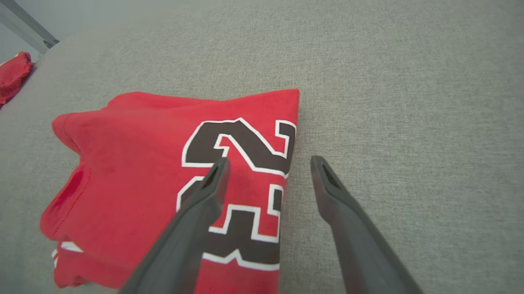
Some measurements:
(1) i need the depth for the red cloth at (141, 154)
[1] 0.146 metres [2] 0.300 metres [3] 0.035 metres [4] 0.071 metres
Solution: 1
